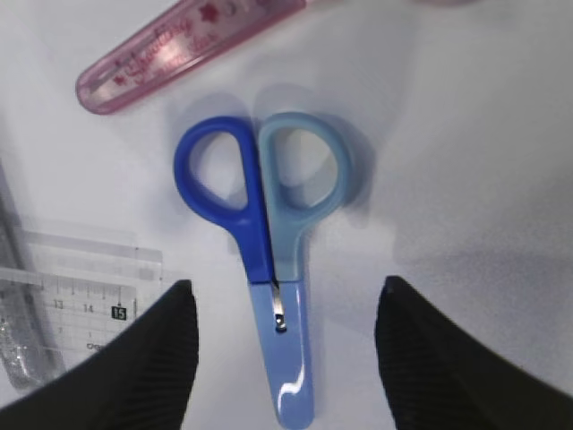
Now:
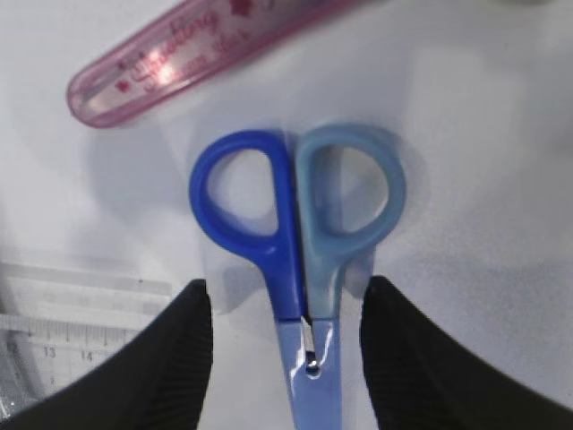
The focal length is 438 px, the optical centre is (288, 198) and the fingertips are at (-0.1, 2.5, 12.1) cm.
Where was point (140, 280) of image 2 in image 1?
[136, 248]
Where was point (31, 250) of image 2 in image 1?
[46, 219]
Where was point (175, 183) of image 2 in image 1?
[161, 162]
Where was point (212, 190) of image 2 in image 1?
[193, 168]
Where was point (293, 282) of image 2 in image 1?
[262, 249]
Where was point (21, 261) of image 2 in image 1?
[37, 229]
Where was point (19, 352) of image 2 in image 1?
[34, 304]
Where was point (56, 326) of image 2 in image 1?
[64, 281]
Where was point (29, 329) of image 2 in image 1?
[42, 283]
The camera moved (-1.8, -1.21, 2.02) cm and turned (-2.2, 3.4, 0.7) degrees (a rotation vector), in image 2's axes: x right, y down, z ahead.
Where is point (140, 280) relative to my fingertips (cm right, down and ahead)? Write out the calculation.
Match in image 1: (136, 248)
Lens distortion: small
Without the rotation = (136, 248) rotated by (2.2, -3.4, -0.7) degrees = (107, 234)
Shift in y = 234 − 280 = -46 px
Pixels from centre = 234 − 198 = 36 px
Depth = (focal length × move down − pixels from centre × move ahead) / shift = (438 × (-1.21) − 36 × 2.02) / (-46) = (-529.98 − 72.72) / (-46) = -602.7 / (-46) = 13.1 cm
Right of the camera = (x − centre x) × depth / focal length = (140 − 288) × 13.1 / 438 = -4.4 cm
Down from the camera = (y − centre y) × depth / focal length = (280 − 198) × 13.1 / 438 = 2.5 cm
From the fingertips = (right, down, depth) − fingertips = (-4.4, 2.5, 13.1) − (-0.1, 2.5, 12.1) = (-4.3, 0.0, 1.0) cm
If I closed now, would that point be between the fingertips? maybe
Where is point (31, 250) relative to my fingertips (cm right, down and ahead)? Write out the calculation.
Match in image 1: (46, 219)
Lens distortion: small
Without the rotation = (46, 219) rotated by (2.2, -3.4, -0.7) degrees = (11, 206)
Shift in y = 206 − 250 = -44 px
Pixels from centre = 206 − 198 = 8 px
Depth = (focal length × move down − pixels from centre × move ahead) / shift = (438 × (-1.21) − 8 × 2.02) / (-44) = (-529.98 − 16.16) / (-44) = -546.14 / (-44) = 12.4 cm
Right of the camera = (x − centre x) × depth / focal length = (31 − 288) × 12.4 / 438 = -7.3 cm
Down from the camera = (y − centre y) × depth / focal length = (250 − 198) × 12.4 / 438 = 1.5 cm
From the fingertips = (right, down, depth) − fingertips = (-7.3, 1.5, 12.4) − (-0.1, 2.5, 12.1) = (-7.2, -1.0, 0.3) cm
If I closed now, would that point be between the fingertips? no
